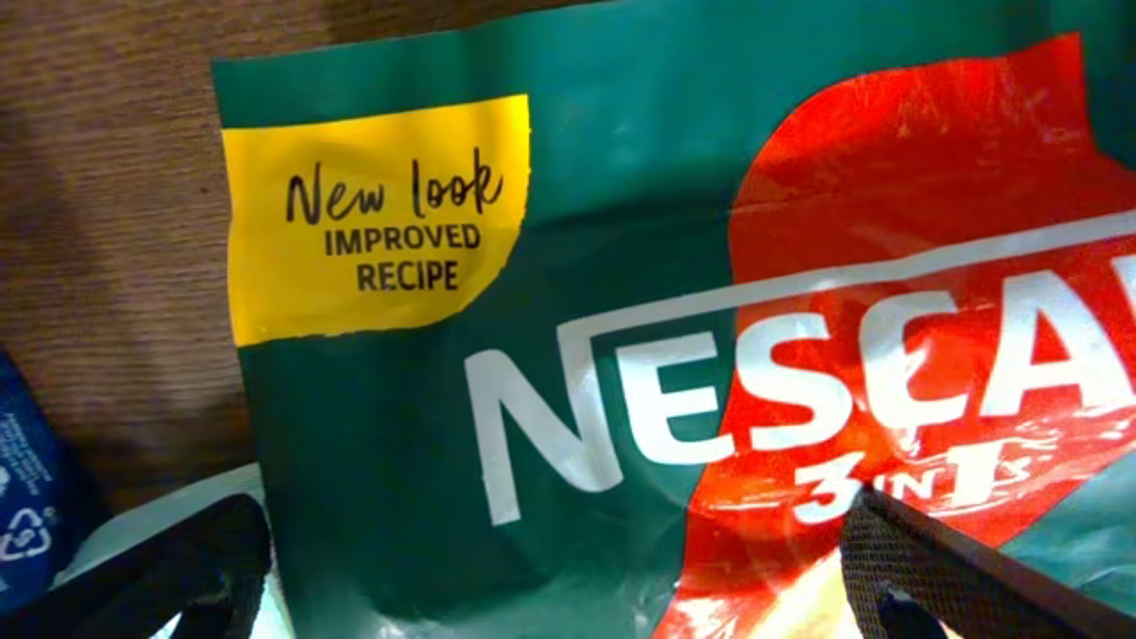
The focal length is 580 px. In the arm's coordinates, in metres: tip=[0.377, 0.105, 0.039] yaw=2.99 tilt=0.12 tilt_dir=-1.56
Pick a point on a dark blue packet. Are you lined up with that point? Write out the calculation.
Dark blue packet: at (54, 506)
Where the gripper would land: (563, 524)
Error right in the picture ≈ -0.122 m
Error up in the picture ≈ -0.024 m, after correcting for the viewing angle (in raw pixels, the point is above the landing spot)
Picture right, in the arm's axes = (cos(yaw), sin(yaw)) = (cos(2.99), sin(2.99)) = (-0.989, 0.151)
Picture up, in the arm's axes = (-sin(yaw), cos(yaw)) = (-0.151, -0.989)
Move = error right × picture right + error up × picture up = -0.122 × (-0.989, 0.151) + (-0.024) × (-0.151, -0.989) = (0.124, 0.005) m
New position = tip + move = (0.377, 0.105) + (0.124, 0.005) = (0.501, 0.110) m
Length of the move = √(0.124² + 0.005²) = 0.124 m
Lined up (within 0.02 m)? 0.124 ≥ 0.02, so no
